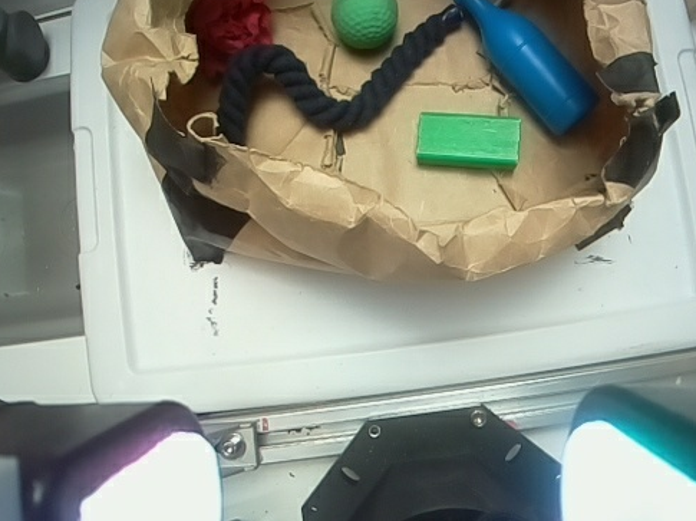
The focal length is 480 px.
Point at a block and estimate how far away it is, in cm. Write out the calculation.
Pixel: (471, 141)
Edge pixels: (416, 138), (519, 144)
Size in pixels = sqrt((519 - 416)**2 + (144 - 138)**2) = 103 px
Physical size ~ 6.1 cm
Depth = focal length * physical size / size in pixels = 480 * 6.1 / 103 = 28.4 cm
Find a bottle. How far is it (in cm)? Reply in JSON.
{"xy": [530, 56], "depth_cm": 27.2}
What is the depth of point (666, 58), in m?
0.299
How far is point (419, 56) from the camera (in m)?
0.296
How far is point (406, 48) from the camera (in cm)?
29.1
